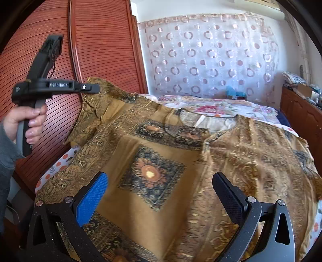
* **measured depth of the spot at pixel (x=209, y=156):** 21.7 cm
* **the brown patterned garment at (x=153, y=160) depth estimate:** 23.1 cm
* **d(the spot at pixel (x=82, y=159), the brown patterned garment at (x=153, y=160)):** 18.7 cm
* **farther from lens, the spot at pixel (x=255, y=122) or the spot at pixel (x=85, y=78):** the spot at pixel (x=85, y=78)
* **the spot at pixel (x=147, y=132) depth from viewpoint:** 31.1 cm
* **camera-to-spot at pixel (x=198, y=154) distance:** 22.6 cm
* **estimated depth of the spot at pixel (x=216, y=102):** 112.7 cm
